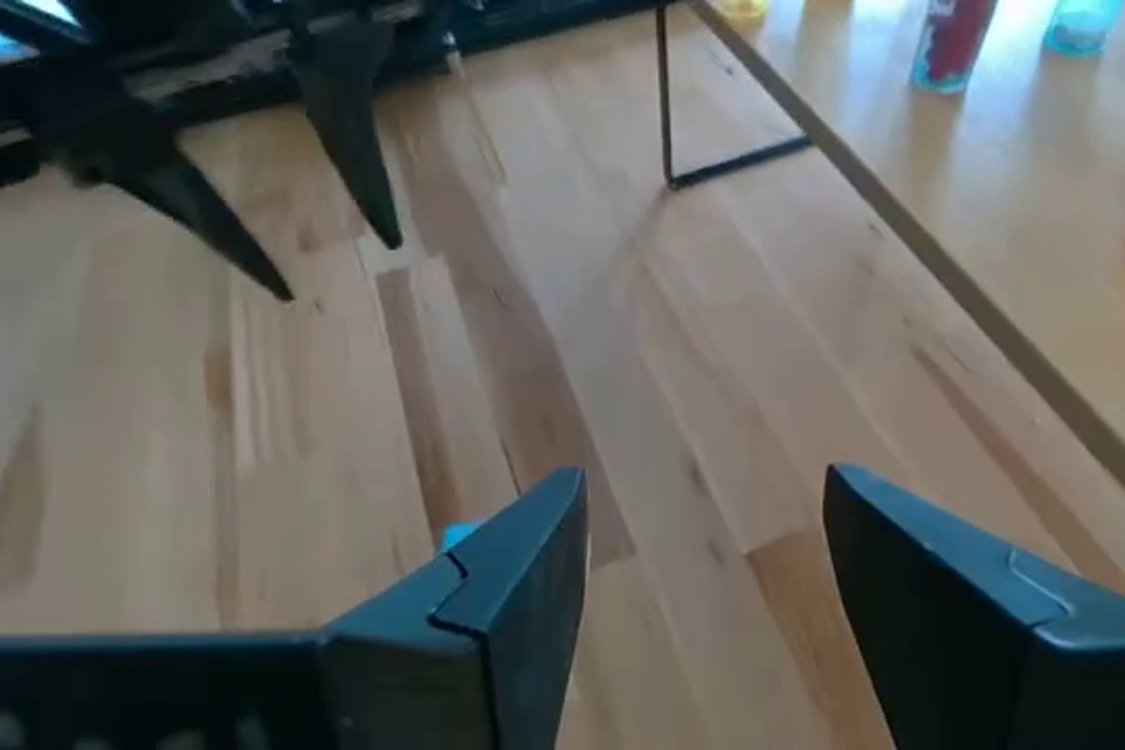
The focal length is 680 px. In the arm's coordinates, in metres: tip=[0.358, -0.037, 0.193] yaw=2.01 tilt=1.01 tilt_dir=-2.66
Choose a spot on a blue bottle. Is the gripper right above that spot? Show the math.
Blue bottle: at (1086, 32)
Going straight down, the gripper lands at: (712, 724)
Gap right in the picture ≈ 0.155 m
Gap up in the picture ≈ 0.214 m
Picture right, in the arm's axes = (cos(yaw), sin(yaw)) = (cos(2.01), sin(2.01)) = (-0.425, 0.905)
Picture up, in the arm's axes = (-sin(yaw), cos(yaw)) = (-0.905, -0.425)
Move = gap right * picture right + gap up * picture up = 0.155 * (-0.425, 0.905) + 0.214 * (-0.905, -0.425) = (-0.260, 0.049) m
Goal = tip + move = (0.358, -0.037) + (-0.260, 0.049) = (0.098, 0.012) m
Distance to move = sqrt((-0.260)^2 + 0.049^2) = 0.265 m
Lined up (within 0.02 m)? 0.265 >= 0.02, so no
